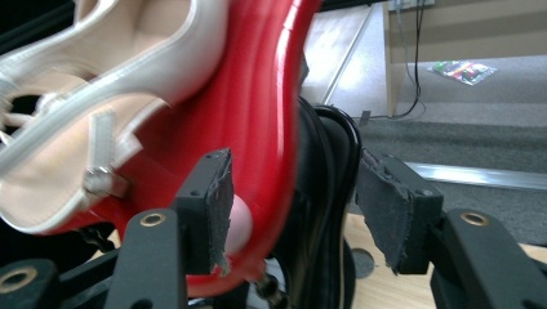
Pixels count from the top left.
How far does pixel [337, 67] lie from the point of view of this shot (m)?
around 2.240 m
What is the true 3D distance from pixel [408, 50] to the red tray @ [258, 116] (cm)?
around 149.8 cm
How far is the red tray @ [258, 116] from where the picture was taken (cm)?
around 17.3 cm
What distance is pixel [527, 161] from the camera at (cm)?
around 123.3 cm
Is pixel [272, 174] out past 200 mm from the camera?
no
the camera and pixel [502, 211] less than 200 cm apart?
yes
